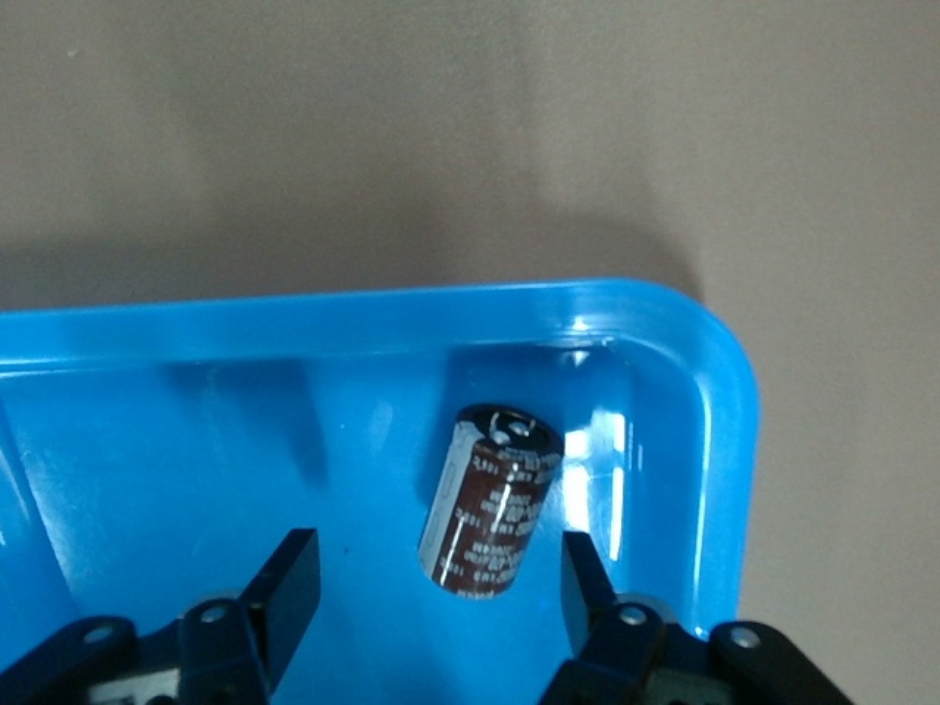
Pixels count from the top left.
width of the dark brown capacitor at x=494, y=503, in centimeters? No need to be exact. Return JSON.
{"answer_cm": 3}

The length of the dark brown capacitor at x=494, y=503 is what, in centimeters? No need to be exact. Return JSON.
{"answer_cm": 5}

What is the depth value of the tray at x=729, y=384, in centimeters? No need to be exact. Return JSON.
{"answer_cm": 13}

